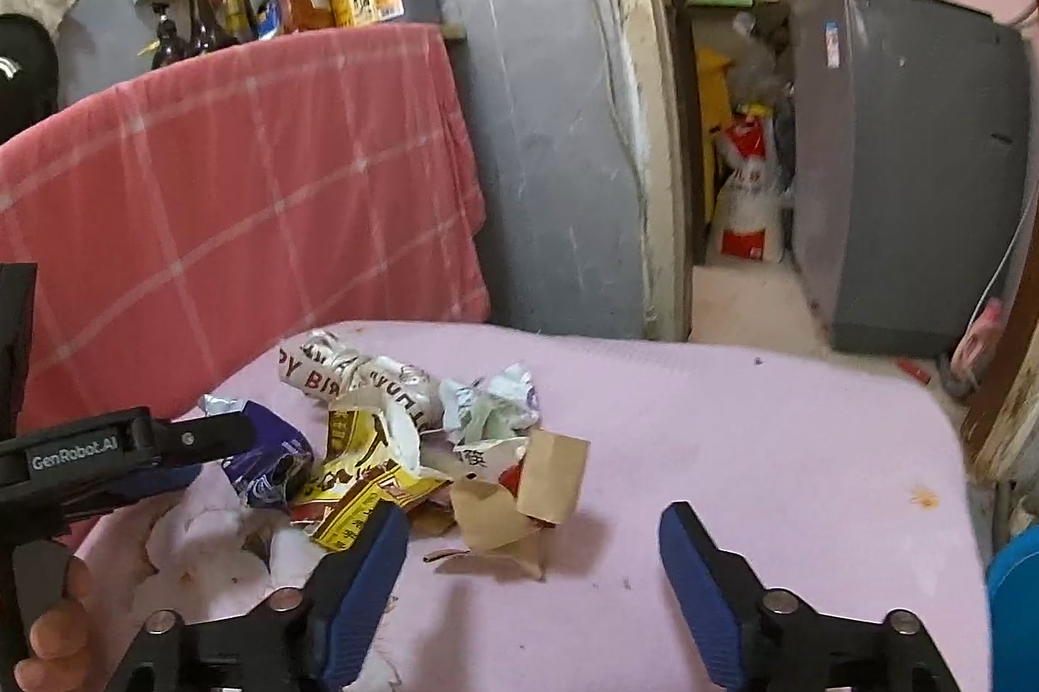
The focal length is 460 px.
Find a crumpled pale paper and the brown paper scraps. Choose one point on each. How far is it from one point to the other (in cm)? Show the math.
Crumpled pale paper: pixel (490, 402), depth ≈ 19.6 cm
Brown paper scraps: pixel (523, 487), depth ≈ 12.2 cm
Difference in the image plane ≈ 2.5 cm
Depth difference = 19.6 - 12.2 = 7.4 cm
Distance = √(difference in the image plane² + depth difference²) = √(2.5² + 7.4²) = 7.8 cm
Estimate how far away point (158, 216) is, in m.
0.221
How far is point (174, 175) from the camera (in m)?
0.221
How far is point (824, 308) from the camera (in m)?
0.941
